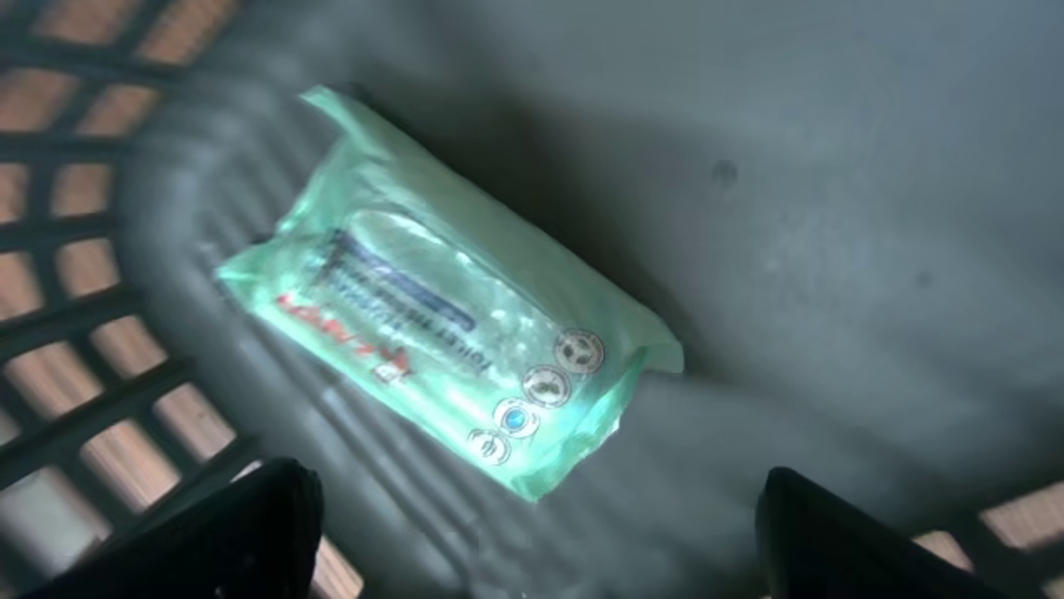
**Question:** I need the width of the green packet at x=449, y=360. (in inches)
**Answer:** 2.8 inches

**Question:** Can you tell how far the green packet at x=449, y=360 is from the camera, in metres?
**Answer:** 0.158 metres

